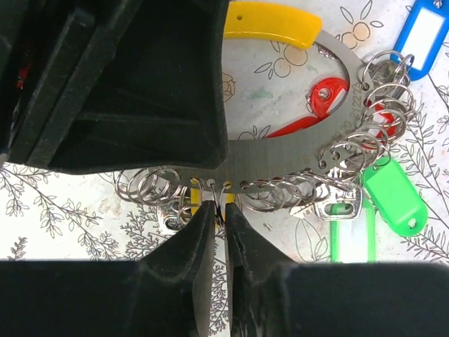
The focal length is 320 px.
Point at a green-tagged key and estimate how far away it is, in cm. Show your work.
Position in the image: (403, 209)
Opposite edges: (378, 208), (414, 186)
Span in pixels = sqrt((414 - 378)**2 + (208 - 186)**2) = 42 px
Actual span ~ 2.2 cm
Distance = focal length * actual span / span in pixels = 320 * 2.2 / 42 = 16.8 cm
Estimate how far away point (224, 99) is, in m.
0.163
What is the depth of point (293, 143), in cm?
15.7
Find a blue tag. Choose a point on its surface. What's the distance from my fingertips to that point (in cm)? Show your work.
Where the fingertips would meet: pixel (219, 210), depth ~ 14.9 cm
Blue tag: pixel (421, 38), depth ~ 16.5 cm
Ahead = object depth - fingertip depth = 16.5 - 14.9 = 1.6 cm
Right of the fingertips ~ 10.6 cm
Down from the fingertips ~ -8.8 cm
Total distance = sqrt(ahead**2 + right**2 + down**2) = sqrt(1.6**2 + 10.6**2 + (-8.8)**2) = 13.9 cm
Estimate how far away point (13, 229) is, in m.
0.162
